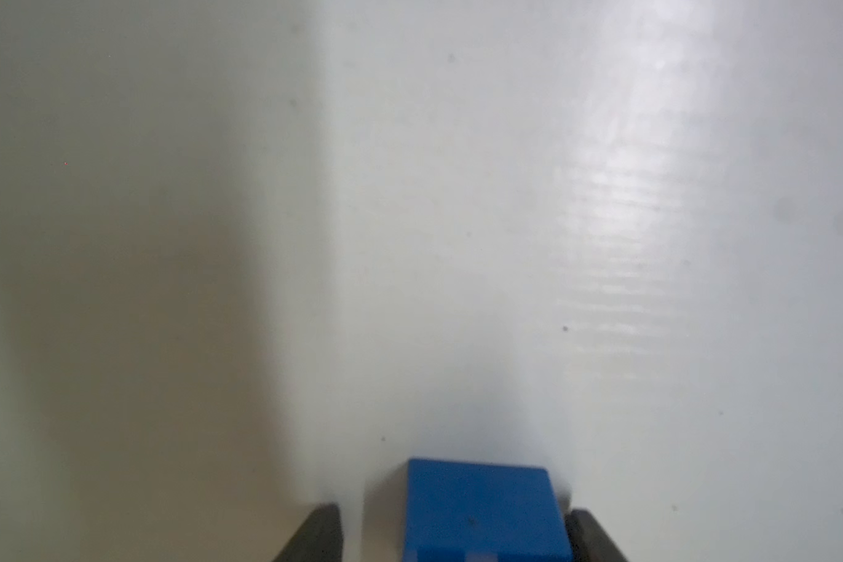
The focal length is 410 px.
- the dark blue brick seen at x=486, y=525 distance (gripper tips) (cm): 2
